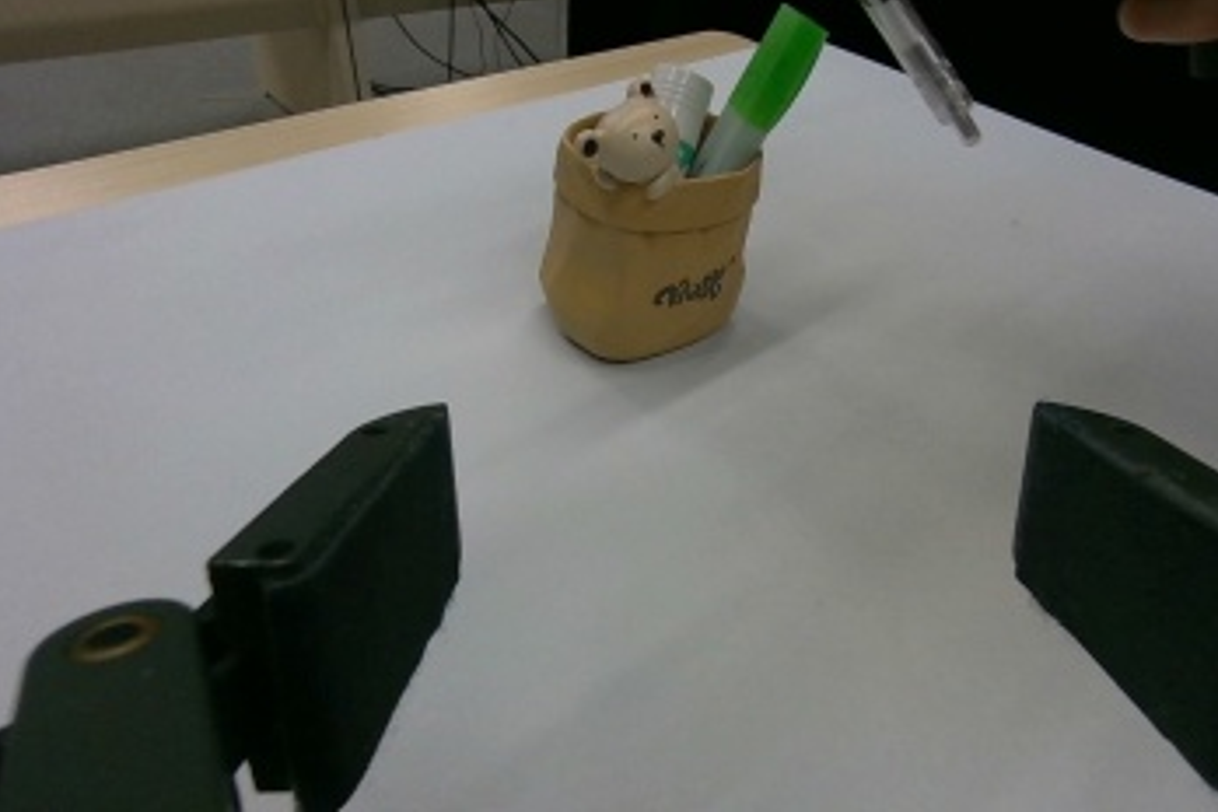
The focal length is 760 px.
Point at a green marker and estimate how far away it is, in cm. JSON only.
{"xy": [789, 50], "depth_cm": 27.3}
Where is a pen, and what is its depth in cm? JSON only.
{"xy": [932, 64], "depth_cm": 22.8}
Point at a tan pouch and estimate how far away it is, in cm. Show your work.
Position in the image: (645, 257)
Opposite edges: (551, 229), (745, 262)
Size in the image = sqrt((745 - 551)**2 + (262 - 229)**2) = 197 px
True size ~ 7.6 cm
Depth = focal length * true size / size in the image = 760 * 7.6 / 197 = 29.3 cm
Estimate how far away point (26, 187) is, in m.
0.387
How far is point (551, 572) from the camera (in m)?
0.230
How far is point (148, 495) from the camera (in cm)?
23.4
